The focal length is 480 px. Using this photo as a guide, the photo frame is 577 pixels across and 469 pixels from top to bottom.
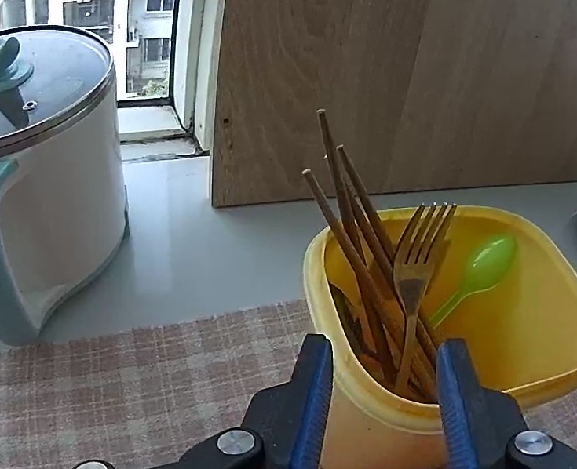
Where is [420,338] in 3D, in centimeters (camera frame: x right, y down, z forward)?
(7.2, 5.8, 25.7)

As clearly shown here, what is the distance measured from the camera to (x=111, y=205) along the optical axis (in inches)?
13.41

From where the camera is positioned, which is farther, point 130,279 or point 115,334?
point 130,279

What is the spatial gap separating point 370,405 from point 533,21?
1.366 ft

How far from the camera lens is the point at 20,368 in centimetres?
29.2

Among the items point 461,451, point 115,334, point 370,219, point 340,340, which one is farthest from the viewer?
point 115,334

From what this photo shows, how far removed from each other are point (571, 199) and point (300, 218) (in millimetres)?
364

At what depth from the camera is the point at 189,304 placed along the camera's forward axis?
358 mm

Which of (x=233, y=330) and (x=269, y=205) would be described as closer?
(x=233, y=330)

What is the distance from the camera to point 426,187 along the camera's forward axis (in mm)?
497

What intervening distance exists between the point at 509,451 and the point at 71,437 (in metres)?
0.280

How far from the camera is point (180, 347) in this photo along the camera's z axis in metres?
0.329

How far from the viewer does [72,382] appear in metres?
0.295

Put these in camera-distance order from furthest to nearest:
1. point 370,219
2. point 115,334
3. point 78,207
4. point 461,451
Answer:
point 115,334 > point 78,207 > point 370,219 > point 461,451

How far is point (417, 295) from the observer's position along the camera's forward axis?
0.807 feet

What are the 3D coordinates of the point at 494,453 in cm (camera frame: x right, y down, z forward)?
(3.4, 3.9, 7.3)

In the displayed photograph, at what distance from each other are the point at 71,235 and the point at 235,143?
161 mm

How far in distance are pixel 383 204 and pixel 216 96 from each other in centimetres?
20.1

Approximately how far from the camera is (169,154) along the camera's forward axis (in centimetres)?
48.2

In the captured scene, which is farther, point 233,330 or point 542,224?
point 542,224

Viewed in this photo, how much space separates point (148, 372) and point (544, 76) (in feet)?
1.555

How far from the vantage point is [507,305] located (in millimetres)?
275

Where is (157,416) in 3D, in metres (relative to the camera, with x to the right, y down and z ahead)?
(-0.088, 0.115, 0.290)
